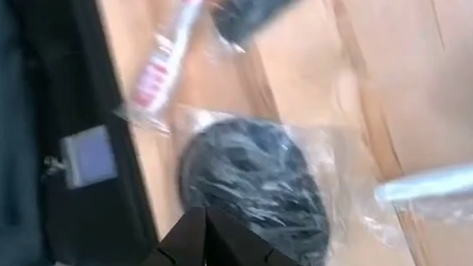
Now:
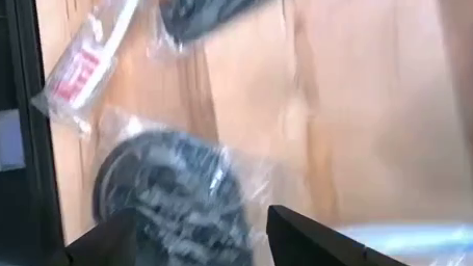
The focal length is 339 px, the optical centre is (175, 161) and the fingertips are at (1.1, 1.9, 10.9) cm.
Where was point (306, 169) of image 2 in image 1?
[363, 131]
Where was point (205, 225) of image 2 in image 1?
[278, 192]
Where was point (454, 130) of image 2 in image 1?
out of view
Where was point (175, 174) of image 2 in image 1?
[246, 153]
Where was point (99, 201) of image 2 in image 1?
[182, 187]
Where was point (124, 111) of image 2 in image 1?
[194, 108]
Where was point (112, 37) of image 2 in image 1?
[176, 48]
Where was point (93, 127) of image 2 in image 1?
[169, 125]
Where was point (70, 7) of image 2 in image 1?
[136, 31]
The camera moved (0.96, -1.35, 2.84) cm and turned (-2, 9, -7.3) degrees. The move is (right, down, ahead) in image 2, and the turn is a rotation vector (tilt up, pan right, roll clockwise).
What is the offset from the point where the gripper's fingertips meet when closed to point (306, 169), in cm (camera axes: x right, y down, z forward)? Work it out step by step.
Match in image 1: (363, 131)
Lens distortion: small
With the camera's turn undone = (363, 131) rotated by (2, -9, 7.3) degrees = (302, 141)
Parallax in y = 141 - 169 = -28 px
Pixels from centre = 141 - 161 = -20 px
Depth = (focal length * move down - pixels from centre * move ahead) / parallax = (339 * (-1.35) - (-20) * 2.84) / (-28) = (-457.65 - (-56.8)) / (-28) = -400.85 / (-28) = 14.3 cm
Right of the camera = (x - centre x) * depth / focal length = (306 - 175) * 14.3 / 339 = 5.5 cm
Down from the camera = (y - centre y) * depth / focal length = (169 - 161) * 14.3 / 339 = 0.3 cm
Offset = (right, down, depth) - fingertips = (5.5, 0.3, 14.3) - (1.1, 1.9, 10.9) = (4.4, -1.6, 3.4) cm
Would the fingertips close on that exact spot? no
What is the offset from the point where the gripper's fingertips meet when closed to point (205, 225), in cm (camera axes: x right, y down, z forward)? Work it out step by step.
Match in image 1: (278, 192)
Lens distortion: small
With the camera's turn undone = (278, 192) rotated by (2, -9, 7.3) degrees = (218, 188)
Parallax in y = 188 - 225 = -37 px
Pixels from centre = 188 - 161 = 27 px
Depth = (focal length * move down - pixels from centre * move ahead) / parallax = (339 * (-1.35) - 27 * 2.84) / (-37) = (-457.65 - 76.68) / (-37) = -534.33 / (-37) = 14.4 cm
Right of the camera = (x - centre x) * depth / focal length = (205 - 175) * 14.4 / 339 = 1.3 cm
Down from the camera = (y - centre y) * depth / focal length = (225 - 161) * 14.4 / 339 = 2.7 cm
Offset = (right, down, depth) - fingertips = (1.3, 2.7, 14.4) - (1.1, 1.9, 10.9) = (0.2, 0.8, 3.5) cm
Would the fingertips close on that exact spot? no
